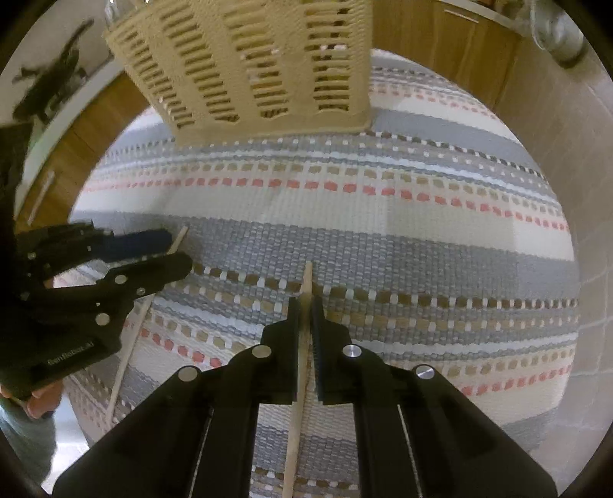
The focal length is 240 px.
Depth to the spot at (385, 81), please.
A: 37 centimetres
B: 71 centimetres
C: 19 centimetres
C

what depth is the spot at (436, 317) at
A: 18 centimetres
B: 12 centimetres
B

How far does the spot at (436, 225) lie from the point of view of this shot?
A: 30 centimetres
B: 65 centimetres
C: 14 centimetres
C

how far is it the spot at (385, 81) to the spot at (436, 225)
A: 38 centimetres
B: 17 centimetres
C: 83 centimetres
B

What's the depth of the spot at (162, 203) in this frame?
A: 17 centimetres
B: 11 centimetres
C: 7 centimetres
A

Estimate the distance that separates the spot at (436, 317) and the spot at (275, 389).
A: 22 centimetres
B: 46 centimetres
C: 10 centimetres
D: 5 centimetres
C

Compare the spot at (254, 190) with the spot at (275, 389): which one is closer to the camera?
A: the spot at (275, 389)
B: the spot at (254, 190)
A

